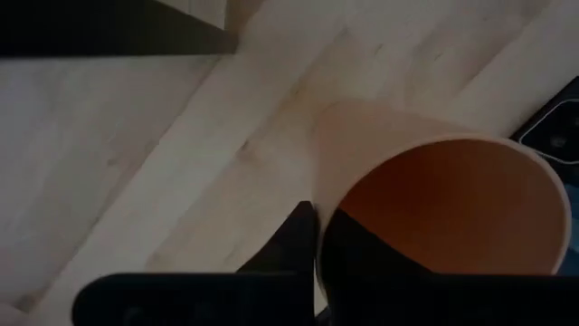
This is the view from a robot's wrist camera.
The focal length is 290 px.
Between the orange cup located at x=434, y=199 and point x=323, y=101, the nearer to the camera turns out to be the orange cup located at x=434, y=199.
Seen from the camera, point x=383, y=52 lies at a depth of 207 millimeters.
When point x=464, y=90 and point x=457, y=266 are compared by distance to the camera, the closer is point x=457, y=266.
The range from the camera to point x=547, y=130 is 212 millimeters.
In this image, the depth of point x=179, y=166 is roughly 224 millimeters.
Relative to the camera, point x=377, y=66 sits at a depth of 210 millimeters.
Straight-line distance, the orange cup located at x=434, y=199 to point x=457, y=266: 37 millimeters.
